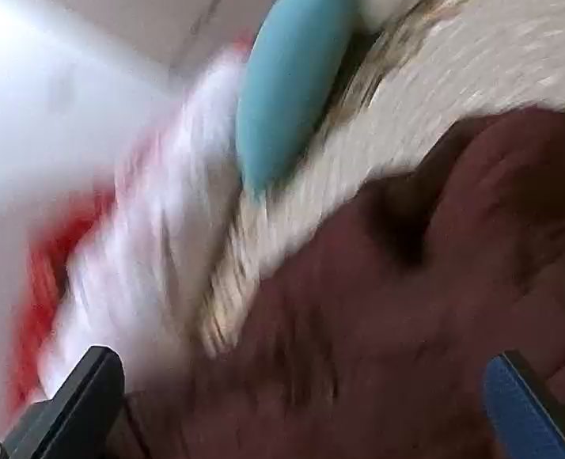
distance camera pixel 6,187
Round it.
Approximately 159 cm.

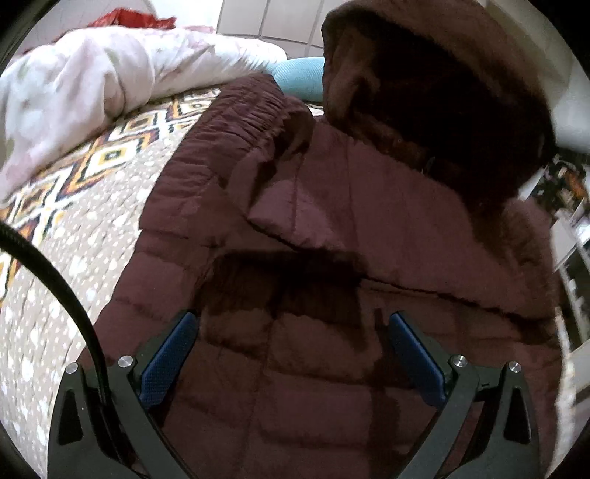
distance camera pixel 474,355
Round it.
Approximately 11 cm.

